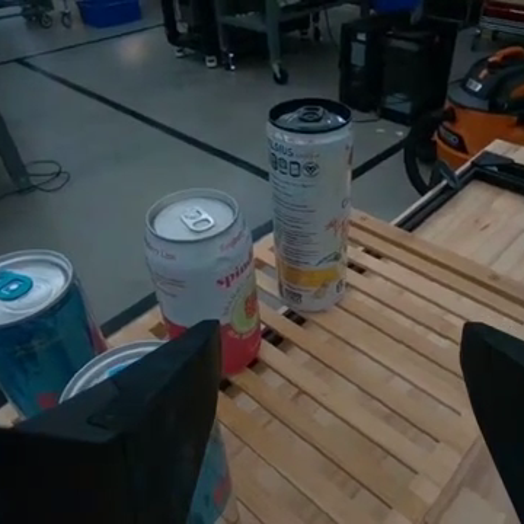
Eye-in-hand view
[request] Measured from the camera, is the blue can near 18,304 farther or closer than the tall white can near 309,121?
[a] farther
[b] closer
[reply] [b] closer
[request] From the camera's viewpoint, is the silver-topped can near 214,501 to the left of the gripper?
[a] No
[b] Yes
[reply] [b] Yes
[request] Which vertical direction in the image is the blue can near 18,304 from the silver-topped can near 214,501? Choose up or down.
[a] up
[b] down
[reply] [a] up
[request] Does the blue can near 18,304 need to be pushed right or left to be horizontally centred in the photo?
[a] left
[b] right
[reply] [b] right
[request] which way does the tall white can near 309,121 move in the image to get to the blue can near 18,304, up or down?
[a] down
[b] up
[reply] [a] down
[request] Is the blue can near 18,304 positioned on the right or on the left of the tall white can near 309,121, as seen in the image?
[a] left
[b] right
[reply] [a] left
